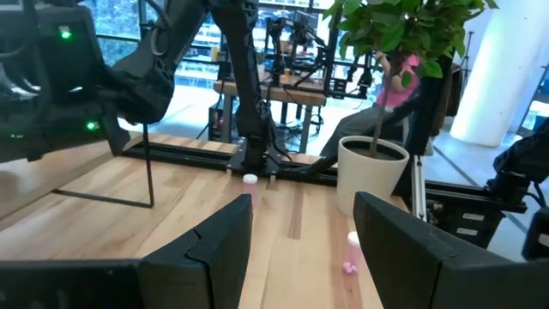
Lining my fingers up with the plant pot @ (369,175) takes a sideways move of 156 mm to the right.
Depth-wise, along the approach, the plant pot @ (369,175) lies in front of the fingers by 369 mm.
The forward offset of the white cap @ (250,178) from the gripper's fingertips along the gripper's pointing direction is 398 mm.
To center on the white cap @ (250,178), the arm must translate left.
